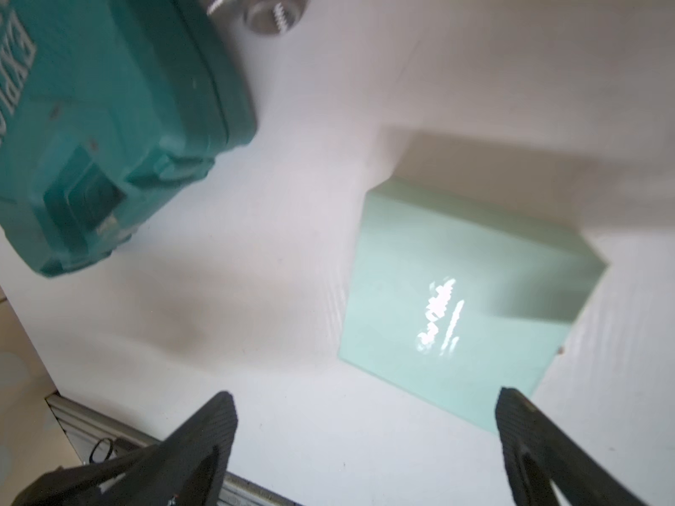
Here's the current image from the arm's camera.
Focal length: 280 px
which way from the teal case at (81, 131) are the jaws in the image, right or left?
right
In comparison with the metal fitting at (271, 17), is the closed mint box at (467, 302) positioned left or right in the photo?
right
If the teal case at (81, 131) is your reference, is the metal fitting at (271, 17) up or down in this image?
up
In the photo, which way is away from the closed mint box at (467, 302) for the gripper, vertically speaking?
down
